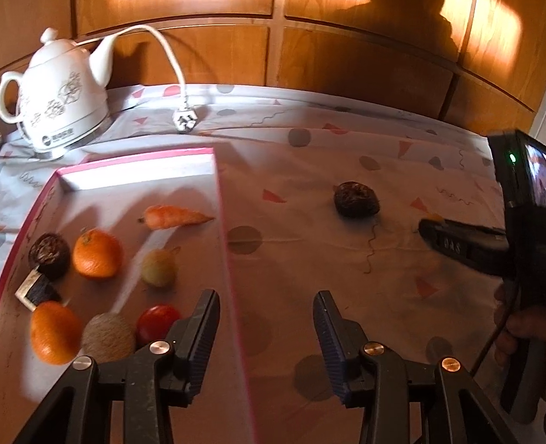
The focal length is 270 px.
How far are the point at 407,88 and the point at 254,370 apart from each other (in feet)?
1.810

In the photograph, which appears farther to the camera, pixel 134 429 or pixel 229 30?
pixel 229 30

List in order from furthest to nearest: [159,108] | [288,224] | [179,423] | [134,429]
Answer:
[159,108]
[288,224]
[179,423]
[134,429]

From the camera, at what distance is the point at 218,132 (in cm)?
33.6

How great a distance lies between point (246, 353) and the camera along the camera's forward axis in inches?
6.02

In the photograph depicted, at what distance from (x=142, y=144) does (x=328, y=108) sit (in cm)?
32.8

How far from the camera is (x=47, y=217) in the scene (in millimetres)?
201

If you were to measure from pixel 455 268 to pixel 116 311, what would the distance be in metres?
0.307

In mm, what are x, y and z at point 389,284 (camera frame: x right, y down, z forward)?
(98, 52, 206)

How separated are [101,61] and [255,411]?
454 mm

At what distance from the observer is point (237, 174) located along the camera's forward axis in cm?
28.2

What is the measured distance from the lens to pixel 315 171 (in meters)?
0.306

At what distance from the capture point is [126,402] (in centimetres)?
4.8

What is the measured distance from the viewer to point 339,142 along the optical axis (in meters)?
0.346

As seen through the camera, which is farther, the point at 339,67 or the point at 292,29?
the point at 339,67

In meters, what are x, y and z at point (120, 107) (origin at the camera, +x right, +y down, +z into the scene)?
(-0.272, -0.208, 0.392)

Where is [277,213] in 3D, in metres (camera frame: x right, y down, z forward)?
(0.004, -0.008, 0.248)

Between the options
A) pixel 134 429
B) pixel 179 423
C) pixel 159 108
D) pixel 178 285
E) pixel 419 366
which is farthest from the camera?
pixel 159 108

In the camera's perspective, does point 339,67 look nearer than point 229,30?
No

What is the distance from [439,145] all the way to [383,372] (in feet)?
1.401

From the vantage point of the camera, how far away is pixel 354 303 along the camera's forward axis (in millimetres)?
190

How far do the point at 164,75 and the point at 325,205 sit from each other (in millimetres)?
384

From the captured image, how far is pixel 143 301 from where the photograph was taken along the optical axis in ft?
0.547
